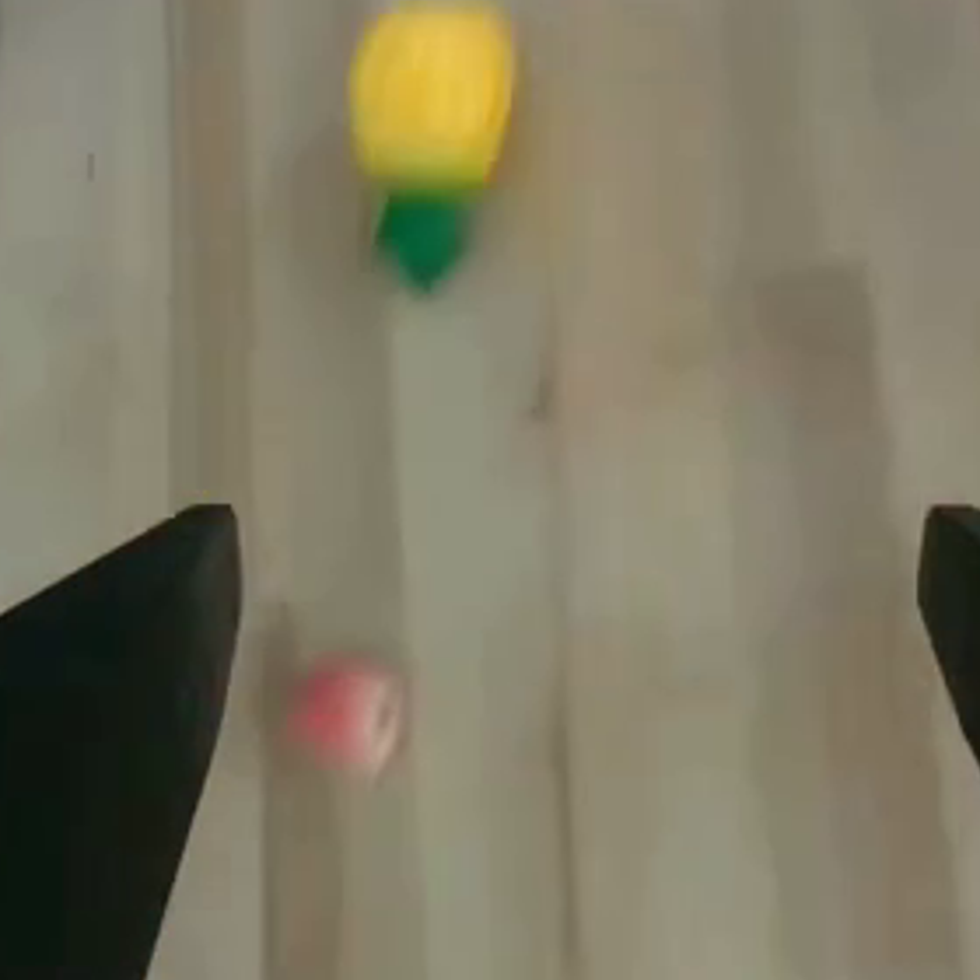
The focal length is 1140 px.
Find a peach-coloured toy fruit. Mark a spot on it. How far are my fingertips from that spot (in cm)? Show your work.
Where the fingertips would meet: at (616, 556), depth ≈ 10.9 cm
Peach-coloured toy fruit: at (351, 712), depth ≈ 30.1 cm
Ahead = object depth - fingertip depth = 30.1 - 10.9 = 19.2 cm
Right of the fingertips ≈ -5.1 cm
Down from the fingertips ≈ 7.4 cm
Straight-line distance = √(ahead² + right² + down²) = √(19.2² + (-5.1)² + 7.4²) = 21.2 cm
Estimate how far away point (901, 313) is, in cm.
30.4
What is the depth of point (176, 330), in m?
0.34
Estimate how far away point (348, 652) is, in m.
0.31
